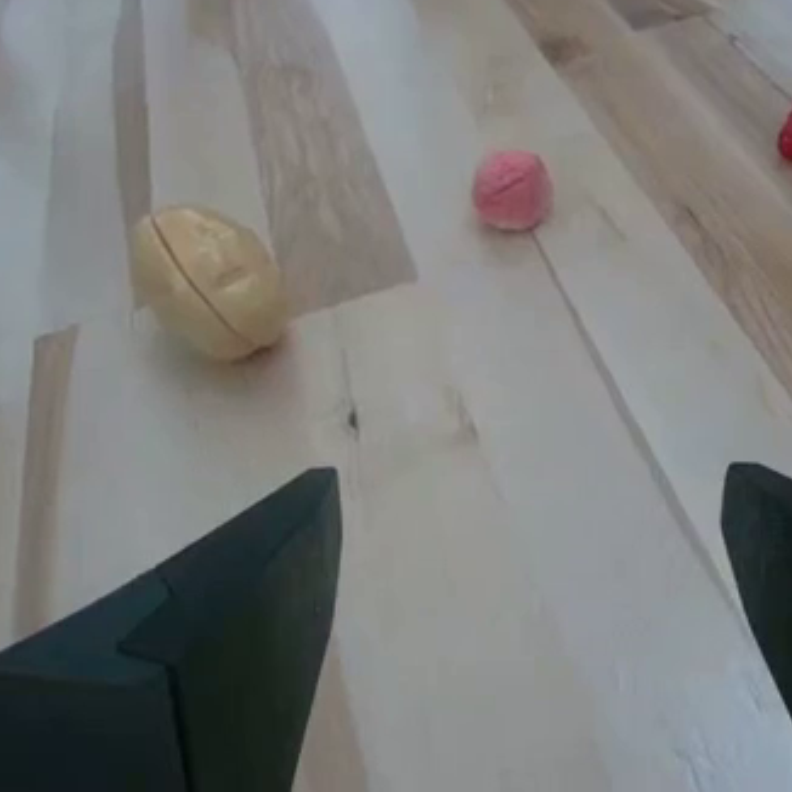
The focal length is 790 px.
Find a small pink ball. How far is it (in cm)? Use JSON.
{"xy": [513, 188], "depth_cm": 27.1}
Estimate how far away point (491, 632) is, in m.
0.192
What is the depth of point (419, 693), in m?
0.185
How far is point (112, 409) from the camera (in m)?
0.251
